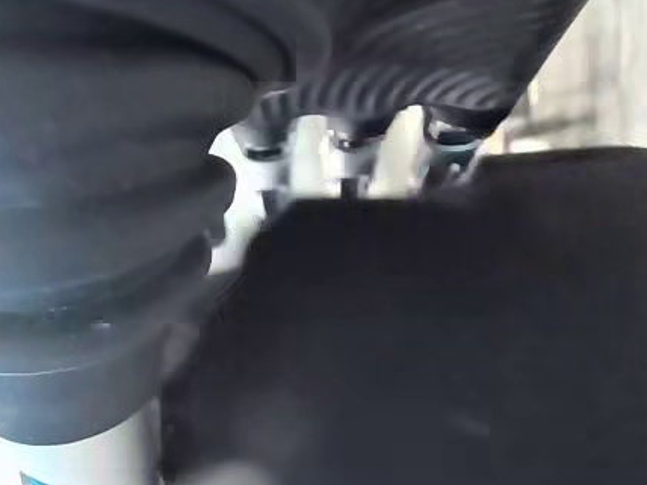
larger camera distance the spot at pixel x=525, y=27 or the spot at pixel x=47, y=310 - The spot at pixel x=525, y=27
the spot at pixel x=517, y=461 to the spot at pixel x=145, y=469 straight line - 8.3 cm
the spot at pixel x=312, y=441 z distance from camera - 10.7 cm
the spot at pixel x=609, y=222 behind the spot at pixel x=111, y=316 (depth) - 9.2 cm
